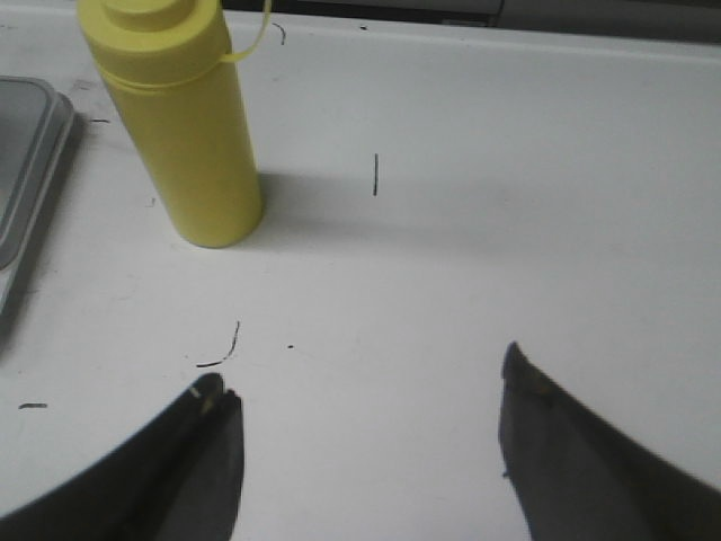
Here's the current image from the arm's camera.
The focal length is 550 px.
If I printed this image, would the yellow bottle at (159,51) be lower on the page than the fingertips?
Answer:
no
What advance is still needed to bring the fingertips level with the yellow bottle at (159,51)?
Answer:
14.7 cm
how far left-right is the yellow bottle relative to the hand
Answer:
8.5 cm to the left
